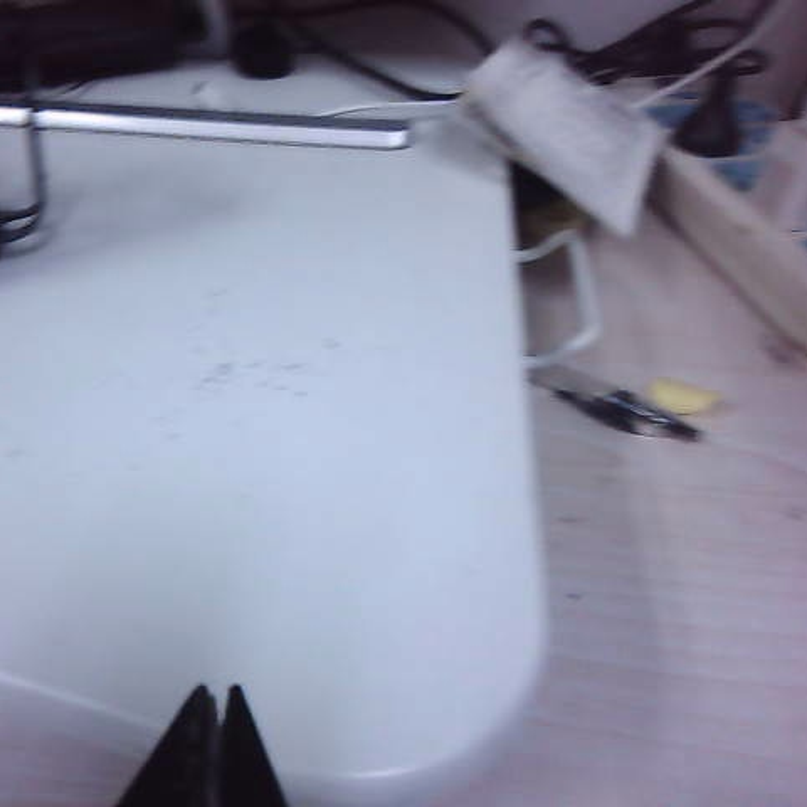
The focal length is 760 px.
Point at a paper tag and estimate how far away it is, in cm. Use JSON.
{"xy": [574, 133], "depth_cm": 38.8}
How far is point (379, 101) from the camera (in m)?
0.435
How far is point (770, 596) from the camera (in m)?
0.245
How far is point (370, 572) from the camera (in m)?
0.186
